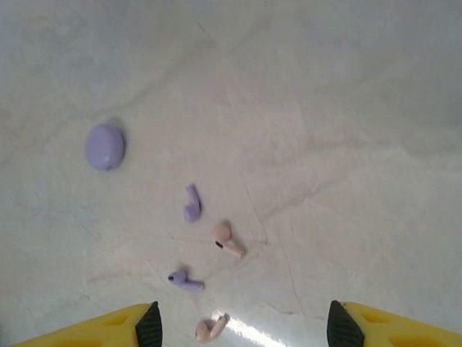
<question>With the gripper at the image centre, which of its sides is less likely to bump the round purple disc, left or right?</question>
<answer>right</answer>
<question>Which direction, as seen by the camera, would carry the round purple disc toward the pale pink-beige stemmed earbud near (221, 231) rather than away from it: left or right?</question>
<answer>right</answer>
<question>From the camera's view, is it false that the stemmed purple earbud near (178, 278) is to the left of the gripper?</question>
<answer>no</answer>
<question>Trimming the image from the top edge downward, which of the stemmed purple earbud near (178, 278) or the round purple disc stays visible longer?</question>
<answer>the stemmed purple earbud</answer>
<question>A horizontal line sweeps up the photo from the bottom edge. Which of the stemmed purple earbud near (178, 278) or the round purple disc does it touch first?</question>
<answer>the stemmed purple earbud</answer>
